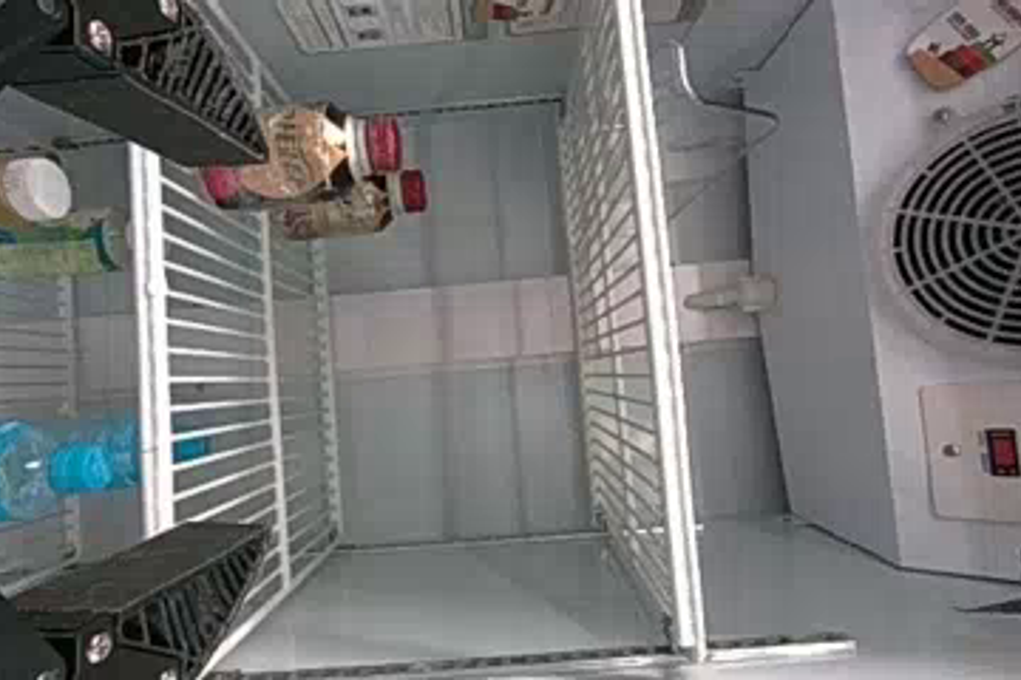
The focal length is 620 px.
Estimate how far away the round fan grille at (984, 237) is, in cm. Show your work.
Physical size ≈ 15.1 cm
Endpoints: (984, 123), (984, 341)
Size in pixels = 341 - 123 = 218 px
Depth = focal length · physical size / size in pixels = 620 · 15.1 / 218 = 42.9 cm
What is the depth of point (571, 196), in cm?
65.8
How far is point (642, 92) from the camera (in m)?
0.340
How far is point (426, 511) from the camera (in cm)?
68.1
